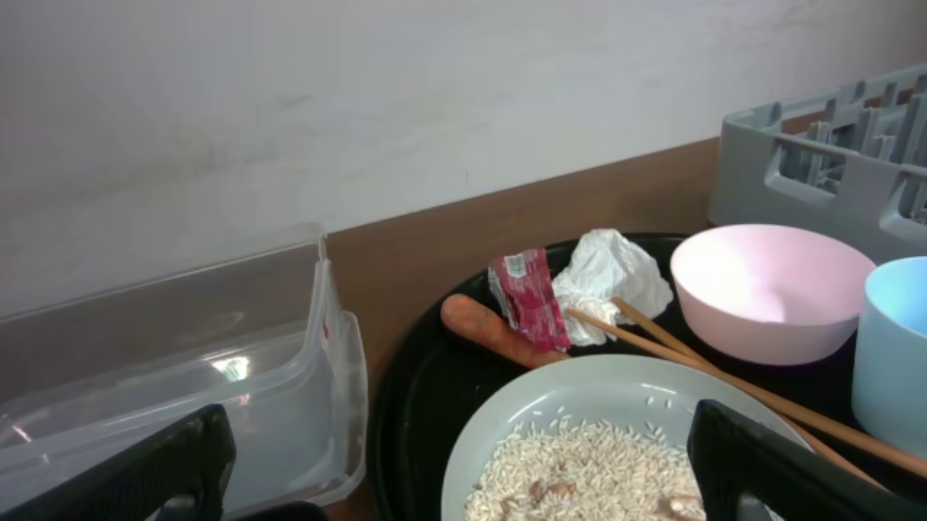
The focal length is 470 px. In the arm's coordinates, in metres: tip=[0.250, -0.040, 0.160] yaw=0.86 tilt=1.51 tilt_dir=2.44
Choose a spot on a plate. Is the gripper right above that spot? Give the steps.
Plate: pixel (609, 384)
Spot straight below the gripper: below the picture
Gap right in the picture ≈ 0.069 m
Gap up in the picture ≈ 0.158 m
Picture right, in the arm's axes = (cos(yaw), sin(yaw)) = (cos(0.86), sin(0.86)) = (0.652, 0.758)
Picture up, in the arm's axes = (-sin(yaw), cos(yaw)) = (-0.758, 0.652)
Move = gap right × picture right + gap up × picture up = 0.069 × (0.652, 0.758) + 0.158 × (-0.758, 0.652) = (-0.075, 0.155) m
New position = tip + move = (0.250, -0.040) + (-0.075, 0.155) = (0.175, 0.115) m
Distance to move = √((-0.075)² + 0.155²) = 0.172 m
Lined up (within 0.02 m)? 0.172 ≥ 0.02, so no
